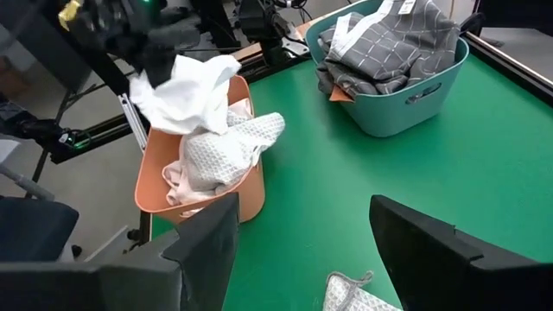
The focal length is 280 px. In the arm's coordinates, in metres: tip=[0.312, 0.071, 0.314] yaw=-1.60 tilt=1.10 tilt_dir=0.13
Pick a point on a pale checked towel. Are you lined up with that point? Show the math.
Pale checked towel: at (227, 144)
Where the gripper would land if lowered vertically: below the image
Offset right in the image ≈ -0.146 m
Offset up in the image ≈ 0.227 m
Image right, in the arm's axes = (cos(yaw), sin(yaw)) = (cos(-1.60), sin(-1.60)) = (-0.029, -1.000)
Image up, in the arm's axes = (-sin(yaw), cos(yaw)) = (1.000, -0.029)
Move = offset right × image right + offset up × image up = -0.146 × (-0.029, -1.000) + 0.227 × (1.000, -0.029) = (0.231, 0.139) m
Target = tip + move = (0.312, 0.071) + (0.231, 0.139) = (0.543, 0.210) m
Length of the move = √(0.231² + 0.139²) = 0.270 m
Lined up (within 0.02 m)? 0.270 ≥ 0.02, so no
